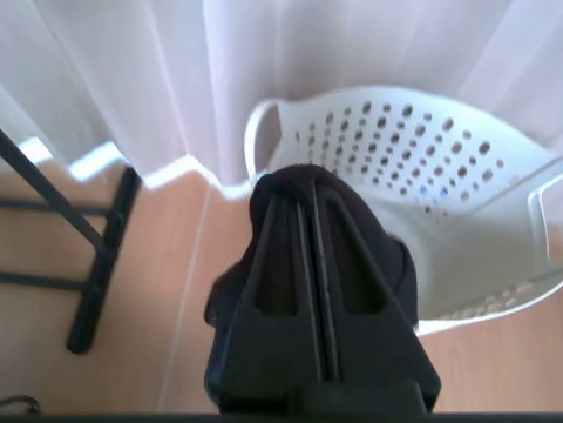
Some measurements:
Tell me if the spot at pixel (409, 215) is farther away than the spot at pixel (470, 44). yes
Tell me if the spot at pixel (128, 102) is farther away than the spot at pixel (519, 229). yes
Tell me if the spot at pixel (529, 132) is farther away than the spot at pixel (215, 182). no
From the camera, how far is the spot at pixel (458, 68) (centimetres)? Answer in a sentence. From the look of it, the spot at pixel (458, 68) is 56.9 centimeters from the camera.
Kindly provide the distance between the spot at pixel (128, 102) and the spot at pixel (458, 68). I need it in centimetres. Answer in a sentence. The actual distance between the spot at pixel (128, 102) and the spot at pixel (458, 68) is close to 55.2 centimeters.
